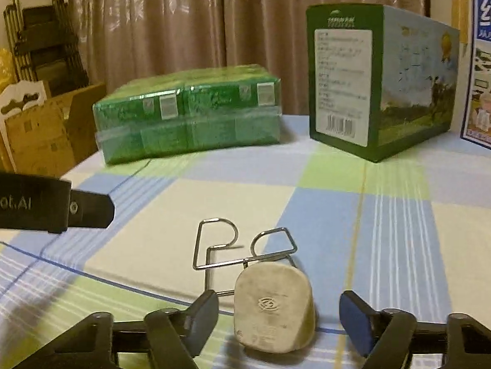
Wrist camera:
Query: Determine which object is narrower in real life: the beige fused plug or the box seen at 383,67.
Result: The beige fused plug.
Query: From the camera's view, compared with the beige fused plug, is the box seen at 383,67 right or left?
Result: Right.
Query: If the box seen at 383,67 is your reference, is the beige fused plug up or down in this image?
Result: Down.
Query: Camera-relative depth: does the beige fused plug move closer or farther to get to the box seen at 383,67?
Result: Farther.
